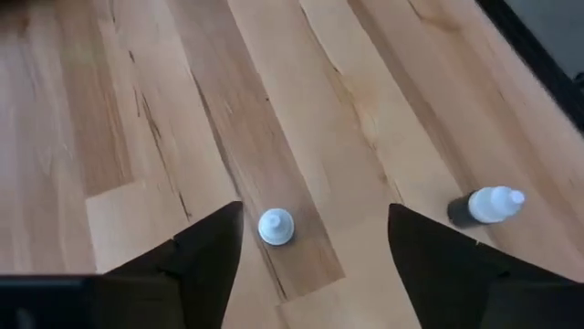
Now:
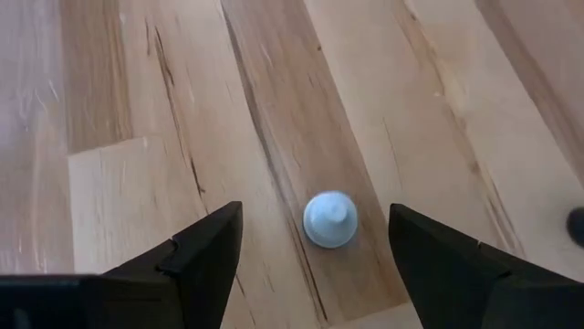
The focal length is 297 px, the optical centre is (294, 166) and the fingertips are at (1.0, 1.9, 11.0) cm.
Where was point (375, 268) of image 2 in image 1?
[316, 256]
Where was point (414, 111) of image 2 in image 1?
[339, 141]
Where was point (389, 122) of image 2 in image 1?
[321, 152]
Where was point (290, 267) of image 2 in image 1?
[256, 261]
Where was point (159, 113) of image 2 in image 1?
[151, 161]
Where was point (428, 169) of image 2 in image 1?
[351, 183]
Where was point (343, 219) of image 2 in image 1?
[278, 224]
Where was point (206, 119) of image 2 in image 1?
[188, 161]
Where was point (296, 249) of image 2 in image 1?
[259, 248]
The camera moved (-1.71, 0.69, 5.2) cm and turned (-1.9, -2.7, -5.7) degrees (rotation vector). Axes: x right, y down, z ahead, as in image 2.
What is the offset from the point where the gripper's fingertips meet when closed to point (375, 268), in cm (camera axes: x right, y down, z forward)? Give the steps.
Match in image 1: (316, 256)
Lens distortion: small
Without the rotation = (316, 256) rotated by (1.9, 2.7, 5.7) degrees = (321, 248)
Shift in x = 321 − 375 = -54 px
Pixels from centre = 321 − 294 = 27 px
Depth = (focal length × move right − pixels from centre × move ahead) ÷ shift = (297 × (-1.71) − 27 × 5.2) ÷ (-54) = (-507.87 − 140.4) ÷ (-54) = -648.27 ÷ (-54) = 12.0 cm
Right of the camera = (x − centre x) × depth ÷ focal length = (375 − 294) × 12.0 ÷ 297 = 3.3 cm
Down from the camera = (y − centre y) × depth ÷ focal length = (268 − 166) × 12.0 ÷ 297 = 4.1 cm
From the fingertips = (right, down, depth) − fingertips = (3.3, 4.1, 12.0) − (1.0, 1.9, 11.0) = (2.3, 2.2, 1.0) cm
Between the fingers? no
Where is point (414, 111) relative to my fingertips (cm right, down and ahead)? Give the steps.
Match in image 1: (339, 141)
Lens distortion: small
Without the rotation = (339, 141) rotated by (1.9, 2.7, 5.7) degrees = (356, 136)
Shift in x = 356 − 414 = -58 px
Pixels from centre = 356 − 294 = 62 px
Depth = (focal length × move right − pixels from centre × move ahead) ÷ shift = (297 × (-1.71) − 62 × 5.2) ÷ (-58) = (-507.87 − 322.4) ÷ (-58) = -830.27 ÷ (-58) = 14.3 cm
Right of the camera = (x − centre x) × depth ÷ focal length = (414 − 294) × 14.3 ÷ 297 = 5.8 cm
Down from the camera = (y − centre y) × depth ÷ focal length = (111 − 166) × 14.3 ÷ 297 = -2.6 cm
From the fingertips = (right, down, depth) − fingertips = (5.8, -2.6, 14.3) − (1.0, 1.9, 11.0) = (4.8, -4.5, 3.3) cm
Between the fingers? no
